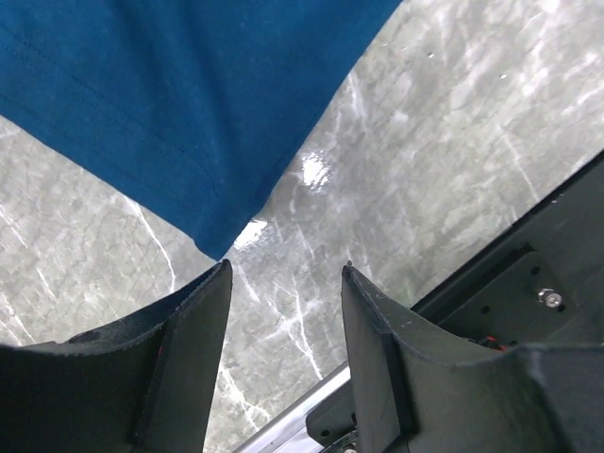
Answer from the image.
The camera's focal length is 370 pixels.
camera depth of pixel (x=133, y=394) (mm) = 65
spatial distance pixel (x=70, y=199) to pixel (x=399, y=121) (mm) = 184
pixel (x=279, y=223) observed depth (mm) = 216
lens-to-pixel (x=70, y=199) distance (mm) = 197
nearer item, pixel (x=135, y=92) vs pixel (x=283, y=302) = pixel (x=135, y=92)
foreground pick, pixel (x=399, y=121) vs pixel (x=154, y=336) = pixel (x=154, y=336)
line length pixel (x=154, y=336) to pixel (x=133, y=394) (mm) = 13
